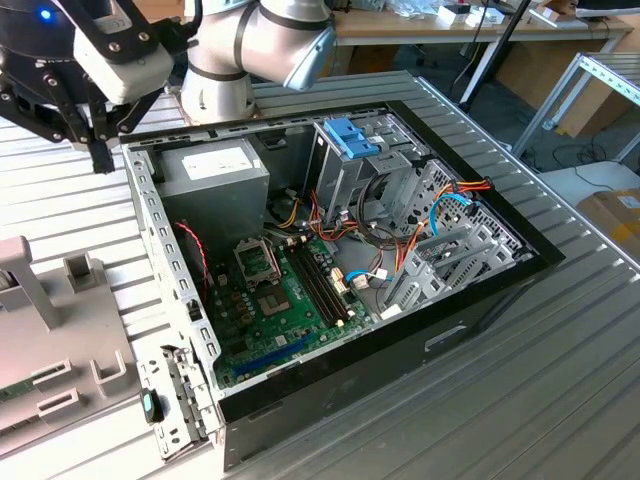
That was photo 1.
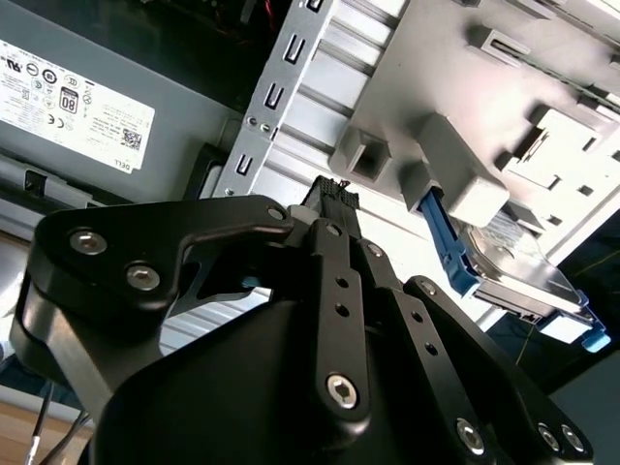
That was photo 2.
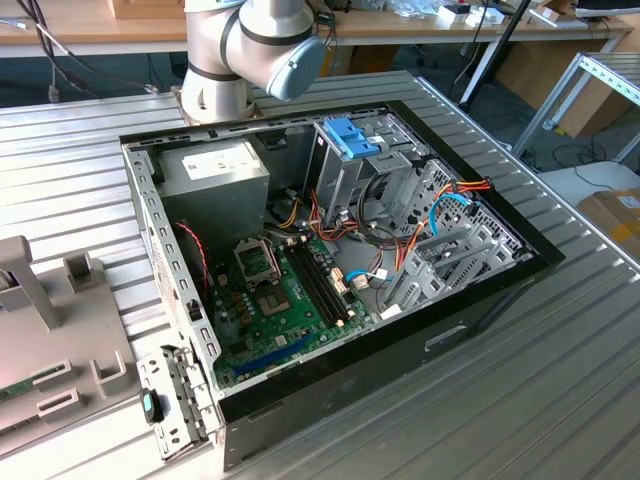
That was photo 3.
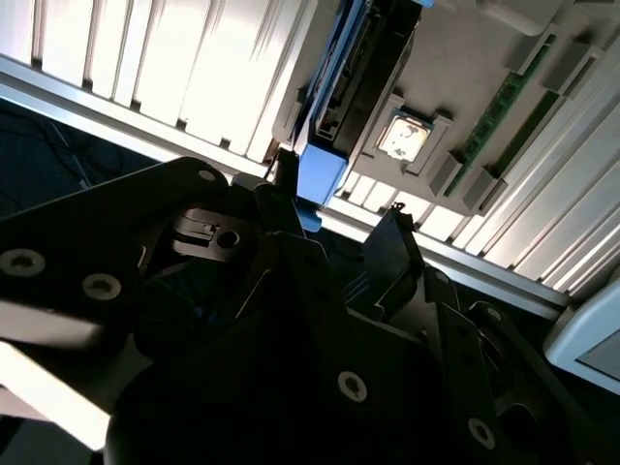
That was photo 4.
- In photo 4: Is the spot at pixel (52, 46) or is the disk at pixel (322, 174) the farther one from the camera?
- the spot at pixel (52, 46)
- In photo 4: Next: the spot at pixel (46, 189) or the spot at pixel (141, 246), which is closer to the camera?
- the spot at pixel (141, 246)
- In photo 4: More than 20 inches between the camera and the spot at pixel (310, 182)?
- nope
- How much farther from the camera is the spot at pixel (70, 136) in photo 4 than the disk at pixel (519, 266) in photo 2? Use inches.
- 35.1 inches
